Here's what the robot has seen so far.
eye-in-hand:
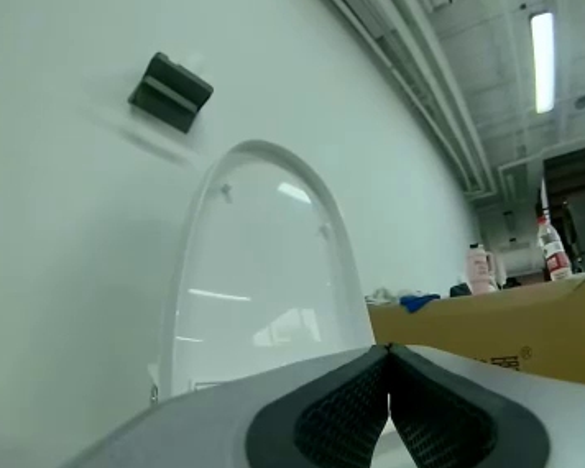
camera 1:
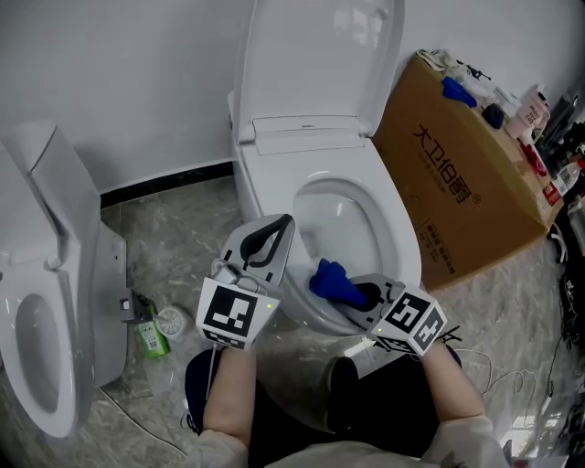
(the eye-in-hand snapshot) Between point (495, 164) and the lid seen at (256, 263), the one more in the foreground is the lid seen at (256, 263).
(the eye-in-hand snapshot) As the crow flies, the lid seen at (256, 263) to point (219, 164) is 7.4 in.
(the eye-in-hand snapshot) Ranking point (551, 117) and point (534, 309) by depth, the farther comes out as point (551, 117).
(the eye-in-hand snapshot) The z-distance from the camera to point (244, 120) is 30.2 in.
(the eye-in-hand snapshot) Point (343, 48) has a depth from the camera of 54.2 in.
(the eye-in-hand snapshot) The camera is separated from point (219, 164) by 17.8 in.
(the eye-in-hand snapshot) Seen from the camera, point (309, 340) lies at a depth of 18.3 in.
